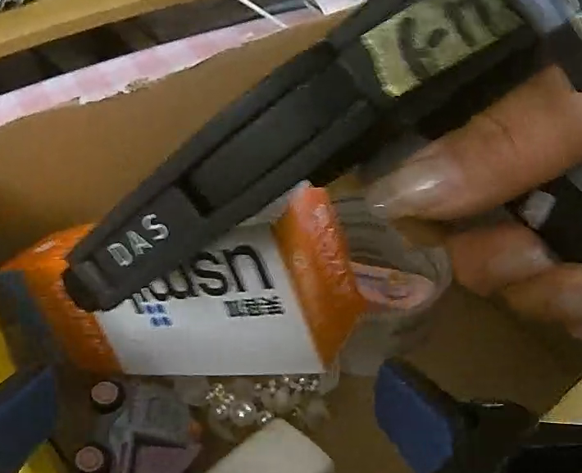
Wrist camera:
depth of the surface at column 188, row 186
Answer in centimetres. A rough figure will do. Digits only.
12
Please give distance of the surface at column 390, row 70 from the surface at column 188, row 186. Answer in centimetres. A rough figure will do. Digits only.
5
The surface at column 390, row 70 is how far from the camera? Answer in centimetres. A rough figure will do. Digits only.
11
